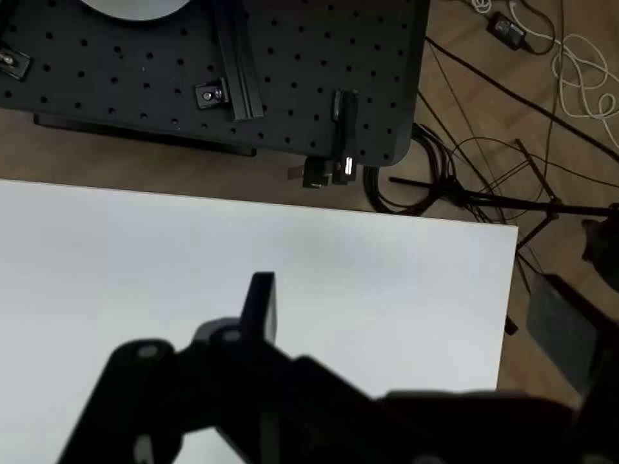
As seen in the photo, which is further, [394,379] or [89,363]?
[394,379]

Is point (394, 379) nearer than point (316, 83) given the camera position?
No

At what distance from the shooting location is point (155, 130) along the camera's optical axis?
0.495 m

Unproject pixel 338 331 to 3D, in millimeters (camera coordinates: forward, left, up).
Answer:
(811, -51, -171)

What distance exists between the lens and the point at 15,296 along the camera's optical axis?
0.673m

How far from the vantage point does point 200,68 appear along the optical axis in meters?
0.497

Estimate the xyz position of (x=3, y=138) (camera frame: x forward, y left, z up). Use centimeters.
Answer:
(131.9, 84.2, 25.9)

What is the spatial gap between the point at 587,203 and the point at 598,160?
7.15 inches

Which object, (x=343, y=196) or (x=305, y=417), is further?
(x=343, y=196)

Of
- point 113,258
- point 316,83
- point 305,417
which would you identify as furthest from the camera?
point 113,258

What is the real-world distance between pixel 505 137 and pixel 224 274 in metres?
1.394

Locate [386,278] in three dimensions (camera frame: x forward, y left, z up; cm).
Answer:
(82.6, -13.5, -8.1)

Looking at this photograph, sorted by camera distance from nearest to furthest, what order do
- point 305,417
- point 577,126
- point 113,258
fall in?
point 305,417 < point 113,258 < point 577,126

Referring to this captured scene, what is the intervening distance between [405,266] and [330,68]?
0.414 meters

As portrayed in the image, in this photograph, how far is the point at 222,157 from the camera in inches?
58.46

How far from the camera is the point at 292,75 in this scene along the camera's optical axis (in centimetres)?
52.4

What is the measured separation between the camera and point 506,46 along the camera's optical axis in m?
1.718

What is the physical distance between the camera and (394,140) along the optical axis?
566mm

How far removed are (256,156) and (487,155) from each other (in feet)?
2.818

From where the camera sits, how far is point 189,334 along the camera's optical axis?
74.3cm

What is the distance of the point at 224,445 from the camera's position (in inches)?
30.57

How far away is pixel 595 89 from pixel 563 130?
0.713ft

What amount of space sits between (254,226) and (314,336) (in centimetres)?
21.4
